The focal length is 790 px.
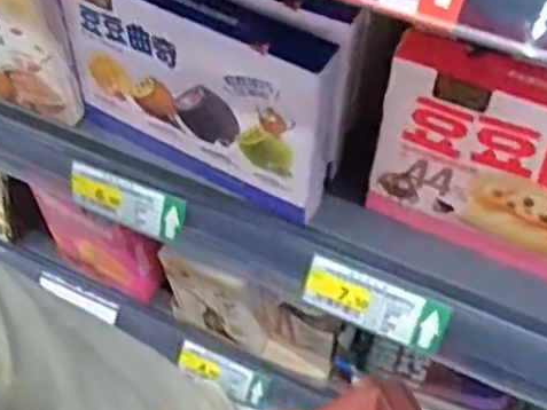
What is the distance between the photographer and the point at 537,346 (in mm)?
509

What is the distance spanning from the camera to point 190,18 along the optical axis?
0.457 m

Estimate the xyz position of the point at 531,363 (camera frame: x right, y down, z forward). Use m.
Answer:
(0.163, 0.100, 0.513)

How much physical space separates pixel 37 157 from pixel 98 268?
0.214 m

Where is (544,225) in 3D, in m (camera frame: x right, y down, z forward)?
(0.159, 0.012, 0.477)

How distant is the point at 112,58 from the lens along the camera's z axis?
1.704 ft

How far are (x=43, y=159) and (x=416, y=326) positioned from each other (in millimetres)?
310

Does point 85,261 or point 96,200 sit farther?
point 85,261

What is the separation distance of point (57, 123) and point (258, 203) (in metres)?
0.179

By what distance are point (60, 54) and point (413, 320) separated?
298 mm

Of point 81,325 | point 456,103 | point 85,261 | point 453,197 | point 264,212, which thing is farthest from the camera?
point 85,261

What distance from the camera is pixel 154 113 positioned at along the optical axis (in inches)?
21.25

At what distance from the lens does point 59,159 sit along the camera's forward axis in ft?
1.965

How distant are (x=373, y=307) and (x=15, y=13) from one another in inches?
12.20

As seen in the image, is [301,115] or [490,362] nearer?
[301,115]

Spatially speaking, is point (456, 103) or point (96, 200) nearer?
point (456, 103)

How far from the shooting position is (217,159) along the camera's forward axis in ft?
1.762

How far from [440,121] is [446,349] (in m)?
0.161

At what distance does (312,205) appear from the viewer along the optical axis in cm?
54.5

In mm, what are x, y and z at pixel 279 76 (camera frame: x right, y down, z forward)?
(3, -72, 443)

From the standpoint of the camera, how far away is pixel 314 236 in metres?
0.545

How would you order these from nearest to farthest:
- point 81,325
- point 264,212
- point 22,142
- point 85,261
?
point 264,212, point 22,142, point 81,325, point 85,261

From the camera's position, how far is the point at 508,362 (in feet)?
1.701
